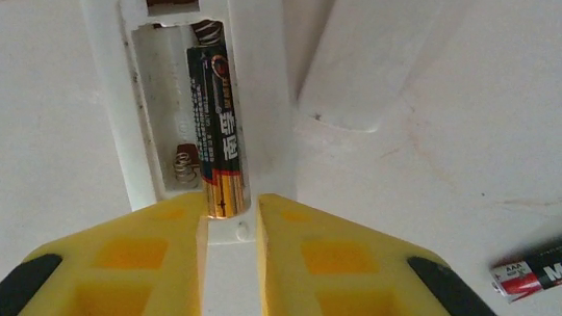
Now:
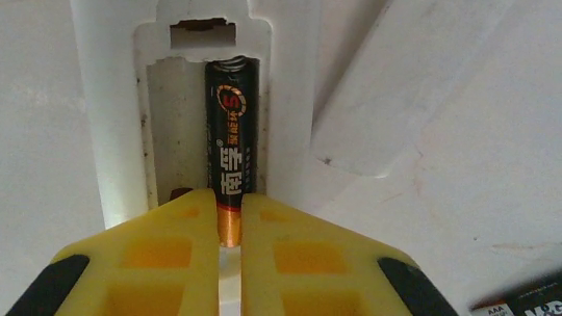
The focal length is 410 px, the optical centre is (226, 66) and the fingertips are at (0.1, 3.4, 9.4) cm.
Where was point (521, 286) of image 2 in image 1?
[543, 243]
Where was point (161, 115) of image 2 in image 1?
[159, 78]
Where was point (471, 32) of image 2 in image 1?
out of view
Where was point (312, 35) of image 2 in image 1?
out of view
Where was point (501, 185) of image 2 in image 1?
[501, 138]
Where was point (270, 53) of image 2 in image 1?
[228, 15]
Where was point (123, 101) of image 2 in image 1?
[116, 60]
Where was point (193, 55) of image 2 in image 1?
[166, 20]
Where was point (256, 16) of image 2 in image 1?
out of view
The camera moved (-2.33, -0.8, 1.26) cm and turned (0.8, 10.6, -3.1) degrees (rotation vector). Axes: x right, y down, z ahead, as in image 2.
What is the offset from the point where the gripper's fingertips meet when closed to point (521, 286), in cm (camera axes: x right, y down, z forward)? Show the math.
Match in image 1: (543, 243)
Lens distortion: small
Corrected for the turn = (543, 243) rotated by (-0.8, -10.6, 3.1) degrees = (429, 243)
Disparity in x = 429 - 521 = -92 px
Pixels from centre = 429 - 226 = 203 px
Depth = (focal length * move right - pixels from centre * move ahead) / disparity = (410 * (-2.33) - 203 * 1.26) / (-92) = (-955.3 - 255.78) / (-92) = -1211.08 / (-92) = 13.2 cm
Right of the camera ≈ 9.6 cm
Down from the camera ≈ 7.2 cm
From the fingertips = (right, down, depth) - fingertips = (9.6, 7.2, 13.2) - (0.1, 3.4, 9.4) = (9.5, 3.8, 3.8) cm
Between the fingers? no
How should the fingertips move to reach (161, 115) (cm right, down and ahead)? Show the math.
Match in image 1: (159, 78)
Lens distortion: small
Corrected for the turn = (159, 78) rotated by (-0.8, -10.6, 3.1) degrees = (77, 79)
Disparity in x = 77 - 161 = -84 px
Pixels from centre = 77 - 226 = -149 px
Depth = (focal length * move right - pixels from centre * move ahead) / disparity = (410 * (-2.33) - (-149) * 1.26) / (-84) = (-955.3 - (-187.74)) / (-84) = -767.56 / (-84) = 9.1 cm
Right of the camera = (x - centre x) * depth / focal length = (161 - 226) * 9.1 / 410 = -1.4 cm
Down from the camera = (y - centre y) * depth / focal length = (115 - 66) * 9.1 / 410 = 1.1 cm
From the fingertips = (right, down, depth) - fingertips = (-1.4, 1.1, 9.1) - (0.1, 3.4, 9.4) = (-1.5, -2.3, -0.3) cm
Between the fingers? no
